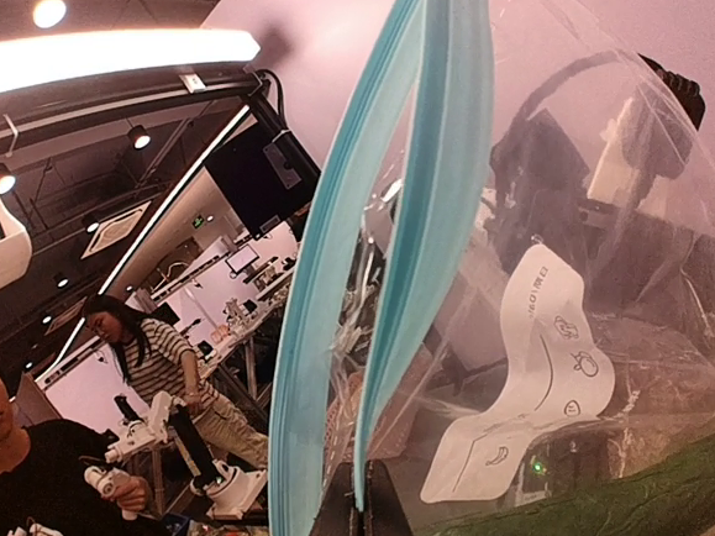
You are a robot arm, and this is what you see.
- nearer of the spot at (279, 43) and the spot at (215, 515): The spot at (279, 43).
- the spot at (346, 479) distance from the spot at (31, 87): 50cm.
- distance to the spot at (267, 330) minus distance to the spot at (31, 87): 382cm.
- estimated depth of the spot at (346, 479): 8cm.
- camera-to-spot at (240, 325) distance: 388cm.
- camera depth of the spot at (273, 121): 77cm.
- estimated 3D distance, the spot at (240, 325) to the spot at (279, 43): 345cm.
